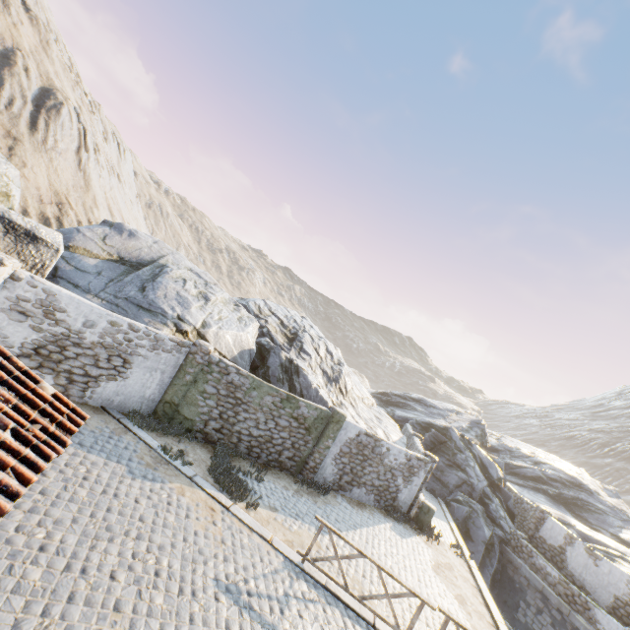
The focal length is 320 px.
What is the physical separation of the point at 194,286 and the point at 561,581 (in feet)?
79.9

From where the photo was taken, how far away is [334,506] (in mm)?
12484

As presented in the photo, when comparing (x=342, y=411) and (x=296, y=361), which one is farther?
(x=296, y=361)

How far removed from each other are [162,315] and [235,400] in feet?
14.0

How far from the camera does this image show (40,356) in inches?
361

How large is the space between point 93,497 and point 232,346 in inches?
321

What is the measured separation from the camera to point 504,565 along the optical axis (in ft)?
63.2

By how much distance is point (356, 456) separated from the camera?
1402 cm

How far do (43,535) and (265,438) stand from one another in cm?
760

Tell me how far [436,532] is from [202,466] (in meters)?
12.7

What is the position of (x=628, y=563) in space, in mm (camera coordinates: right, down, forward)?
(19533, 15485, 19625)

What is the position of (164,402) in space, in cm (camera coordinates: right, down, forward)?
(-533, 309, 1118)

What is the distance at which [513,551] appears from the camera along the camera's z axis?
19.5 meters

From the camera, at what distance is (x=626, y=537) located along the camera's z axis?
24641 mm

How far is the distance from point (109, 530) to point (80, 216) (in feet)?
97.9

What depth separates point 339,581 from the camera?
26.7 feet

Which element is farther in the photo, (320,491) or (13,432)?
(320,491)

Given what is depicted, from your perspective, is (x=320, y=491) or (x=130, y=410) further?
(x=320, y=491)

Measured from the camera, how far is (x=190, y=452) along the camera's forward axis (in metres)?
10.6

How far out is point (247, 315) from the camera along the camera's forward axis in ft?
56.6

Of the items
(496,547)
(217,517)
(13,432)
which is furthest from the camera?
(496,547)

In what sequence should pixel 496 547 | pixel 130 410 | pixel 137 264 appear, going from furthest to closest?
pixel 496 547, pixel 137 264, pixel 130 410

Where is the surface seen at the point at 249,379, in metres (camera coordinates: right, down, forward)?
(-2.52, 2.48, 12.11)
